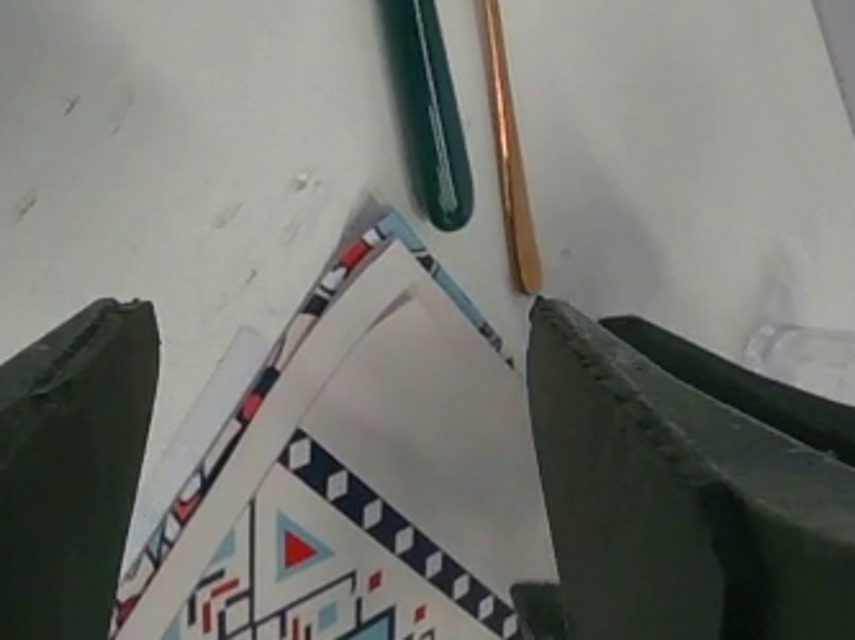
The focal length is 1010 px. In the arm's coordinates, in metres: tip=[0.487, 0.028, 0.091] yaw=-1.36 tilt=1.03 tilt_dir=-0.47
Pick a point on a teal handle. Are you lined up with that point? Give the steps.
Teal handle: pixel (440, 163)
Where the gripper would land, going straight down: (83, 252)
Gap right in the picture ≈ 0.096 m
Gap up in the picture ≈ 0.011 m
Picture right, in the arm's axes = (cos(yaw), sin(yaw)) = (cos(-1.36), sin(-1.36)) = (0.209, -0.978)
Picture up, in the arm's axes = (-sin(yaw), cos(yaw)) = (0.978, 0.209)
Move = gap right × picture right + gap up × picture up = 0.096 × (0.209, -0.978) + 0.011 × (0.978, 0.209) = (0.031, -0.092) m
Target = tip + move = (0.487, 0.028) + (0.031, -0.092) = (0.518, -0.064) m
Length of the move = √(0.031² + (-0.092)²) = 0.097 m
Lined up (within 0.02 m)? 0.097 ≥ 0.02, so no
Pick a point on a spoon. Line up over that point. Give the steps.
Spoon: pixel (412, 21)
Where the gripper would land, going straight down: (83, 252)
Gap right in the picture ≈ 0.082 m
Gap up in the picture ≈ 0.046 m
Picture right, in the arm's axes = (cos(yaw), sin(yaw)) = (cos(-1.36), sin(-1.36)) = (0.209, -0.978)
Picture up, in the arm's axes = (-sin(yaw), cos(yaw)) = (0.978, 0.209)
Move = gap right × picture right + gap up × picture up = 0.082 × (0.209, -0.978) + 0.046 × (0.978, 0.209) = (0.062, -0.071) m
Target = tip + move = (0.487, 0.028) + (0.062, -0.071) = (0.549, -0.043) m
Length of the move = √(0.062² + (-0.071)²) = 0.094 m
Lined up to begin with (within 0.02 m)? 0.094 ≥ 0.02, so no
